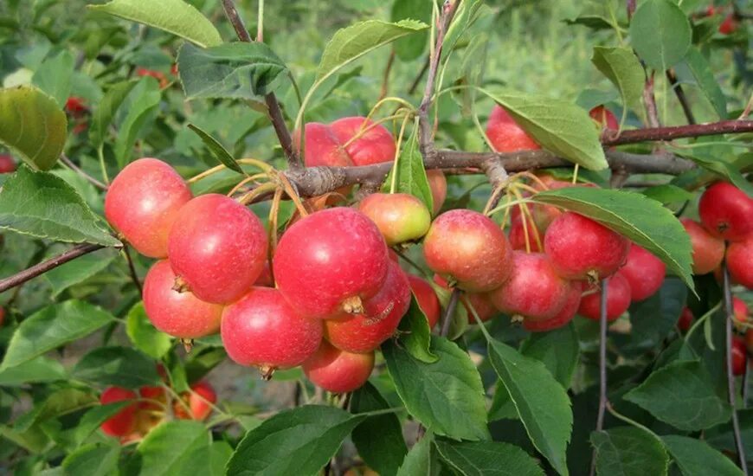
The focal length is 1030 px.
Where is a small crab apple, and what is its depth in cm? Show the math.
Pixel: (331, 262)
Edges: (282, 294), (378, 230)
Apparent size = √((378 − 282)² + (294 − 230)²) = 115 px
Actual size ≈ 3.9 cm
Depth = focal length × actual size ÷ apparent size = 1030 × 3.9 ÷ 115 = 34.9 cm
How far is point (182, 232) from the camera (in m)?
0.35
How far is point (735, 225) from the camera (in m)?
0.49
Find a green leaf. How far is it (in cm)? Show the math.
Pixel: (630, 221)
Edges: (542, 192), (691, 253)
Apparent size = √((691 − 542)² + (253 − 192)²) = 161 px
Actual size ≈ 5.9 cm
Depth = focal length × actual size ÷ apparent size = 1030 × 5.9 ÷ 161 = 37.7 cm
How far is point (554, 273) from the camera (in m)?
0.42
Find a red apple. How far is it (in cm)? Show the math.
Pixel: (146, 204)
Edges: (141, 253), (151, 158)
Apparent size = √((151 − 141)² + (253 − 158)²) = 96 px
Actual size ≈ 3.4 cm
Depth = focal length × actual size ÷ apparent size = 1030 × 3.4 ÷ 96 = 36.5 cm
